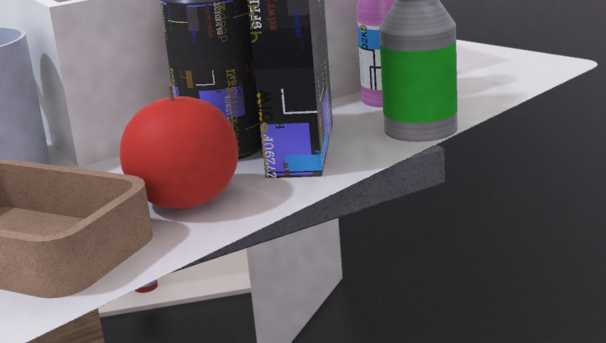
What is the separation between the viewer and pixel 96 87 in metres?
0.690

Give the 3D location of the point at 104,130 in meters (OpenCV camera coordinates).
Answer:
(-0.147, -0.031, 0.703)

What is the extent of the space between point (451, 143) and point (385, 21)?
229.6cm

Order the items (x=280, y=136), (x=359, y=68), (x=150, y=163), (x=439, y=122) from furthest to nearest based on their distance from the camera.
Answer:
(x=359, y=68)
(x=439, y=122)
(x=280, y=136)
(x=150, y=163)

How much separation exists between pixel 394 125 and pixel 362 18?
10.5 centimetres

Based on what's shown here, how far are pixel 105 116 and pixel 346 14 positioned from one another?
22.1cm

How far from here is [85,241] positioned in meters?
0.519

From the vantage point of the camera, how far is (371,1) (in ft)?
2.442

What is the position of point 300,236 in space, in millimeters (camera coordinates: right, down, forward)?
(-5, 135, 1957)

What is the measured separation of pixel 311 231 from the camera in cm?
201.0

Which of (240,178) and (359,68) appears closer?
(240,178)

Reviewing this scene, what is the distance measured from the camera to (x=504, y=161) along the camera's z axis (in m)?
2.776

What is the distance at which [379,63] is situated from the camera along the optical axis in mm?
758

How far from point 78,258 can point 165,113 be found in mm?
114

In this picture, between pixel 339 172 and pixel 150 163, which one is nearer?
pixel 150 163

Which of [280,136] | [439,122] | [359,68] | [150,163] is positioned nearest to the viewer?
[150,163]

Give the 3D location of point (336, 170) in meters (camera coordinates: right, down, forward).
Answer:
(0.023, -0.001, 0.655)

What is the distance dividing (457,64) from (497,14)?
3705mm

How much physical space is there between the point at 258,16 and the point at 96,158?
0.183 m

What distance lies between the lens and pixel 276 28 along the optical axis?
2.002 feet

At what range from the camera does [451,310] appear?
2.033 m

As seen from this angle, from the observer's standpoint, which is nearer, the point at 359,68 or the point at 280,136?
the point at 280,136

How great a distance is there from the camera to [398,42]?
0.670 meters
